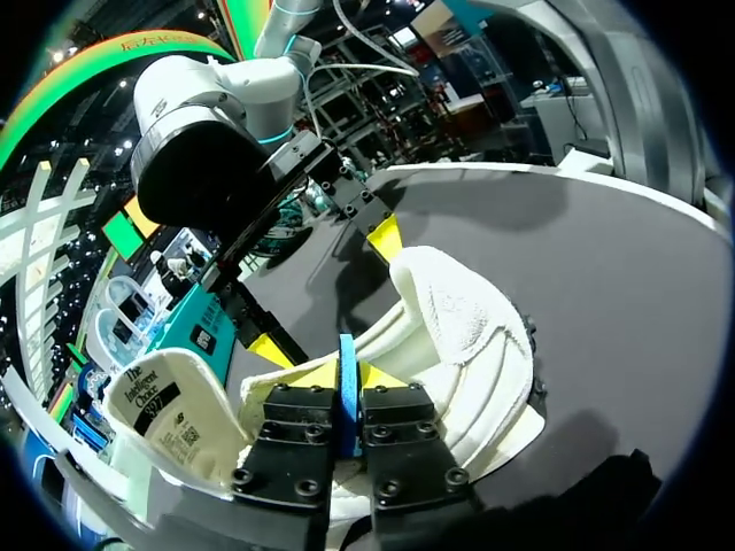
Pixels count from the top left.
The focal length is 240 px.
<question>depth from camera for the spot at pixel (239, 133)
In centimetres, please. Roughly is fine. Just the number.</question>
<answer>10</answer>
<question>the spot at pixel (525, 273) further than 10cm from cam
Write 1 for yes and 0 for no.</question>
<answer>1</answer>
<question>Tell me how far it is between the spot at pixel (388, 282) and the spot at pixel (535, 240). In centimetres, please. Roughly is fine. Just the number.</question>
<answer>18</answer>
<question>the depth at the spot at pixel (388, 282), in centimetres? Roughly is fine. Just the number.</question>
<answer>30</answer>
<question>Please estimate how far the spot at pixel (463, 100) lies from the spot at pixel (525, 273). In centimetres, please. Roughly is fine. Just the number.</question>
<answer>411</answer>
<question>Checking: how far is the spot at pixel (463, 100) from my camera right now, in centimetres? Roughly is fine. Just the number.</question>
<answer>285</answer>
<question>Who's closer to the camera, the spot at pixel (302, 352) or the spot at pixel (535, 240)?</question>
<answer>spot at pixel (302, 352)</answer>
